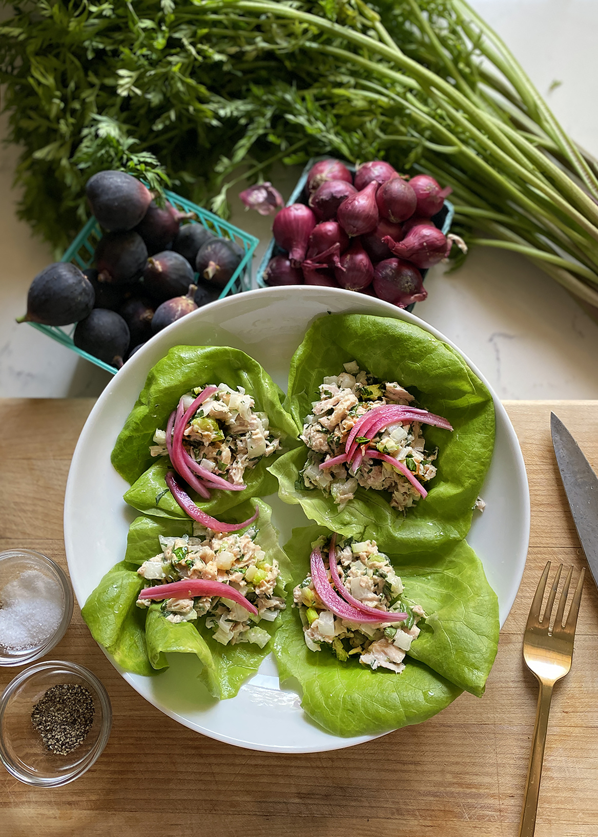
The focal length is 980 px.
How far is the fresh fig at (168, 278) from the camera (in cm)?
64.0
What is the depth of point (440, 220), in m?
0.657
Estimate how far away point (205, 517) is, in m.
0.594
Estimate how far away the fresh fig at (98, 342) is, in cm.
63.2
